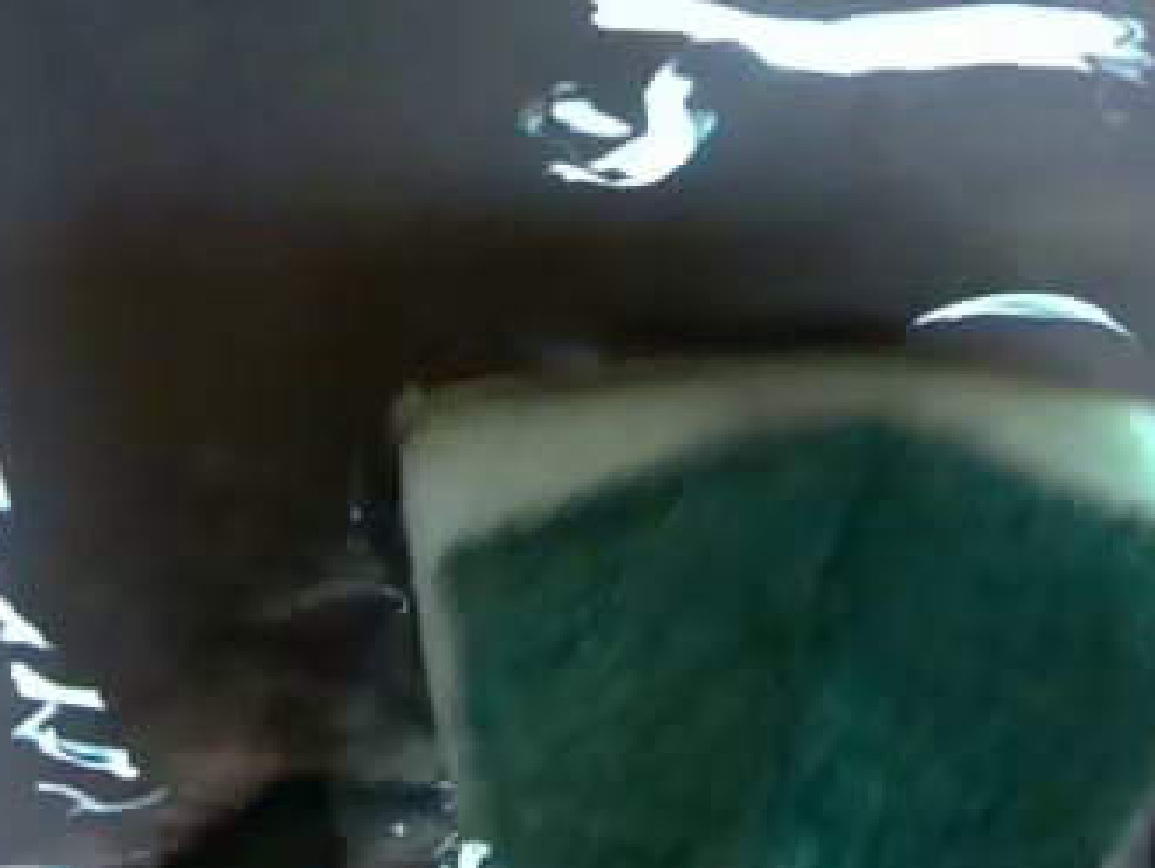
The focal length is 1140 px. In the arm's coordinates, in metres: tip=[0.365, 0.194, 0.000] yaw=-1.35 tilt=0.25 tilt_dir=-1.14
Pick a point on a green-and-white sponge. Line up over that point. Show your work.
Green-and-white sponge: at (827, 684)
Spot straight below the gripper: (731, 807)
Offset right in the picture ≈ 0.006 m
Offset up in the picture ≈ 0.016 m
Picture right, in the arm's axes = (cos(yaw), sin(yaw)) = (cos(-1.35), sin(-1.35)) = (0.219, -0.976)
Picture up, in the arm's axes = (-sin(yaw), cos(yaw)) = (0.976, 0.219)
Move = offset right * picture right + offset up * picture up = 0.006 * (0.219, -0.976) + 0.016 * (0.976, 0.219) = (0.017, -0.002) m
Target = tip + move = (0.365, 0.194) + (0.017, -0.002) = (0.382, 0.192) m
Distance to move = sqrt(0.017^2 + (-0.002)^2) = 0.017 m
Lined up already (within 0.02 m)? 0.017 < 0.02, so yes
